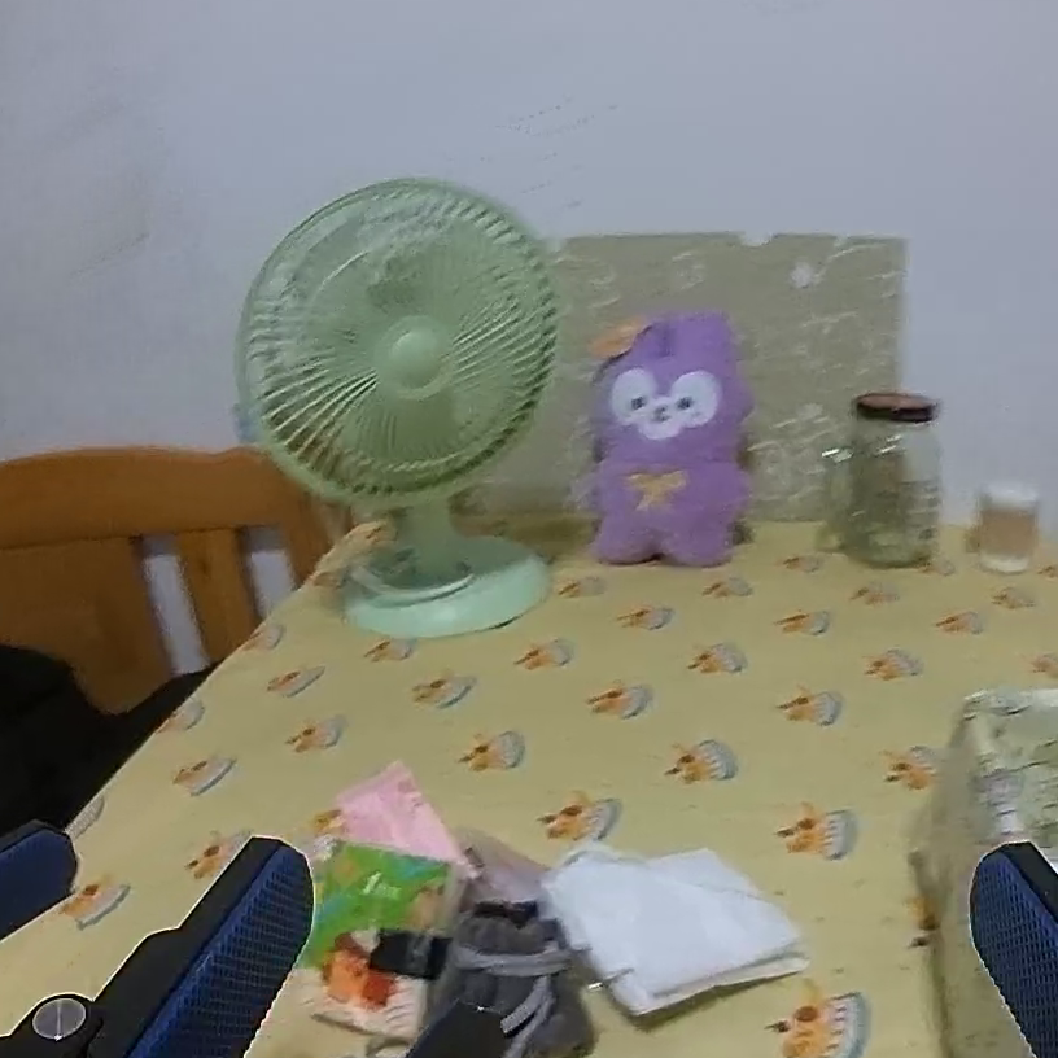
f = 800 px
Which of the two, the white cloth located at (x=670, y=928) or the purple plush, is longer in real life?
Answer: The purple plush.
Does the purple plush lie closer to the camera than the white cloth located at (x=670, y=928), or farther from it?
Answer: Farther.
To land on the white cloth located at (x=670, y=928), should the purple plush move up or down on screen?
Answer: Down.
